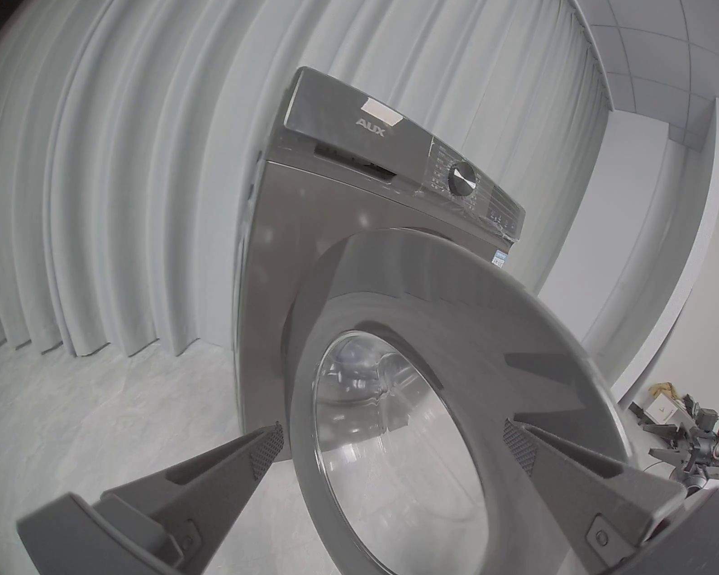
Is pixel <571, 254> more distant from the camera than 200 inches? No.
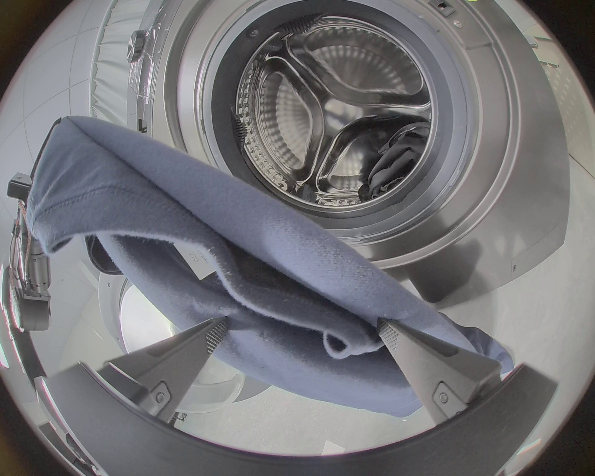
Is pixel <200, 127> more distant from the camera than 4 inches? Yes.
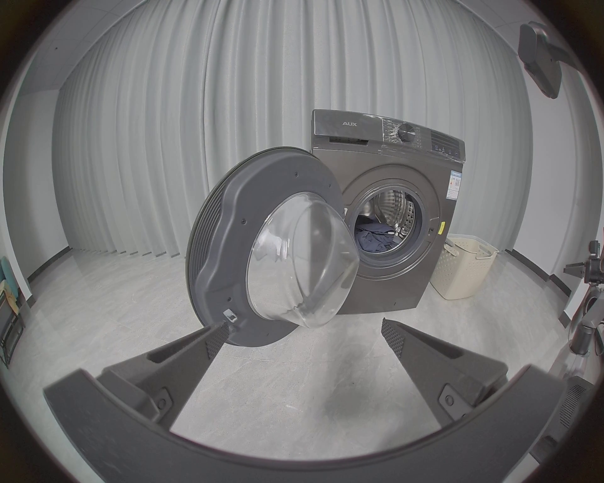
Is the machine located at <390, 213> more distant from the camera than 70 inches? No.
